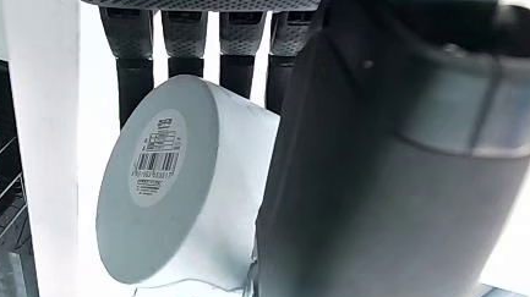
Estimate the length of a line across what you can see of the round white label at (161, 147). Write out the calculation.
Actual size ≈ 3.0 cm
Opposite edges: (142, 205), (174, 110)
Size in pixels = √((174 − 142)² + (205 − 110)²) = 100 px
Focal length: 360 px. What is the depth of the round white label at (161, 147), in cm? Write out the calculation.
Distance = focal length × actual size / size in pixels = 360 × 3.0 / 100 = 10.8 cm
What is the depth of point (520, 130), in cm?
4.1
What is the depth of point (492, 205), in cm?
4.5
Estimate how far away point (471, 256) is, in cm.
4.8
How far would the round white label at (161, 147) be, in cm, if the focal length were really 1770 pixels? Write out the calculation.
Distance = focal length × actual size / size in pixels = 1770 × 3.0 / 100 = 53.1 cm
